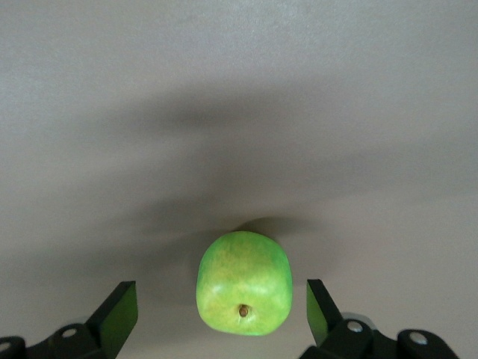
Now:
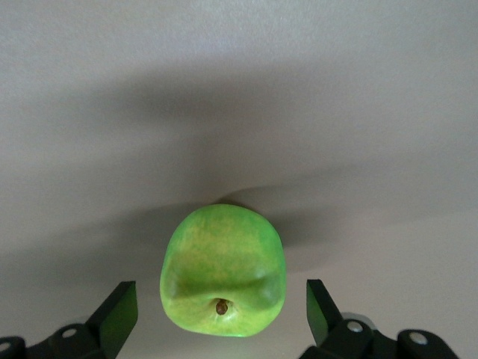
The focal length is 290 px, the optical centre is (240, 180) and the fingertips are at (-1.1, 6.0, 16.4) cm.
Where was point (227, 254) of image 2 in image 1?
[248, 270]
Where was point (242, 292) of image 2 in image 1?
[259, 299]
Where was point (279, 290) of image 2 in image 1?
[287, 297]
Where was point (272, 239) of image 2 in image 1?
[281, 259]
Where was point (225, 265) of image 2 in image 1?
[246, 279]
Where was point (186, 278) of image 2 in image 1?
[217, 289]
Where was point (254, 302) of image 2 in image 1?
[268, 307]
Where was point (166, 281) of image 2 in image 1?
[202, 291]
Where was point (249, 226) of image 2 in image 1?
[263, 249]
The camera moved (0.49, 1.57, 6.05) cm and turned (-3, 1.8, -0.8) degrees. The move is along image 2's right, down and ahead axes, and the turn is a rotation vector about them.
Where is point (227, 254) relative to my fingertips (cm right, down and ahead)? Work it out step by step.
Match in image 1: (248, 270)
Lens distortion: small, but the parallax is too slight for a reliable depth
Estimated depth ≈ 16.3 cm
Right of the camera = (x - centre x) * depth / focal length = (227 - 240) * 16.3 / 290 = -0.7 cm
Down from the camera = (y - centre y) * depth / focal length = (254 - 180) * 16.3 / 290 = 4.2 cm
Offset = (right, down, depth) - fingertips = (-0.7, 4.2, 16.3) - (-1.1, 6.0, 16.4) = (0.4, -1.8, -0.1) cm
Would the fingertips close on that exact spot? no
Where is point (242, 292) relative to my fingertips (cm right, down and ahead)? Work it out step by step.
Match in image 1: (259, 299)
Lens distortion: small
Without the rotation = (259, 299) rotated by (3, -1.8, 0.8) degrees = (248, 282)
Shift in y = 282 - 292 = -10 px
Pixels from centre = 282 - 180 = 102 px
Depth = (focal length * move down - pixels from centre * move ahead) / shift = (290 * 1.57 - 102 * 6.05) / (-10) = (455.3 - 617.1) / (-10) = -161.8 / (-10) = 16.2 cm
Right of the camera = (x - centre x) * depth / focal length = (242 - 240) * 16.2 / 290 = 0.1 cm
Down from the camera = (y - centre y) * depth / focal length = (292 - 180) * 16.2 / 290 = 6.3 cm
Offset = (right, down, depth) - fingertips = (0.1, 6.3, 16.2) - (-1.1, 6.0, 16.4) = (1.2, 0.3, -0.2) cm
Would the fingertips close on that exact spot? yes
